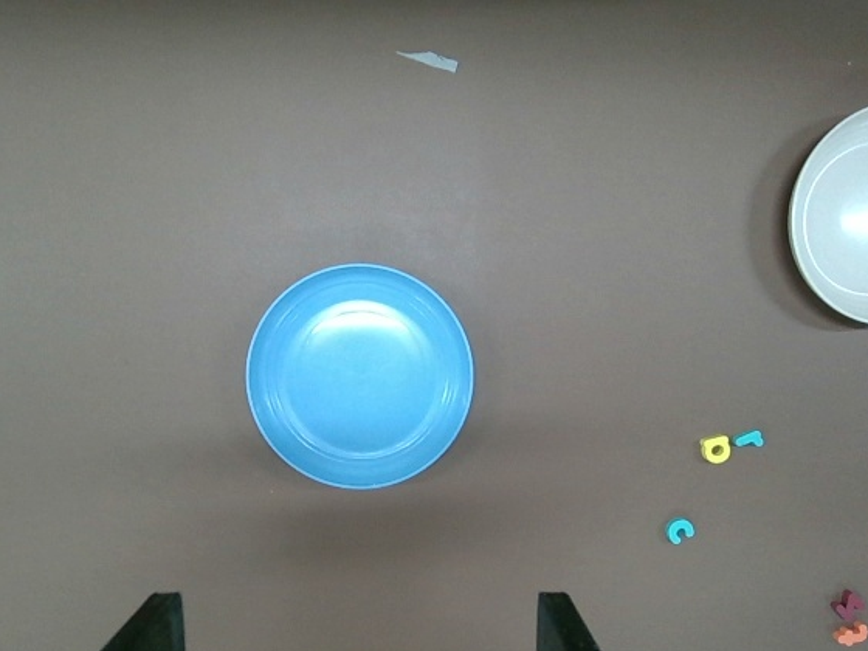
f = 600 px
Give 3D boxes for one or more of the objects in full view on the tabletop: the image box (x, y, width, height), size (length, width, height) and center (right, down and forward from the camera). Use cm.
- blue plate: [246, 264, 228, 224]; [19.3, 19.2, 1.9]; [-6.5, 4.6, 53.3] cm

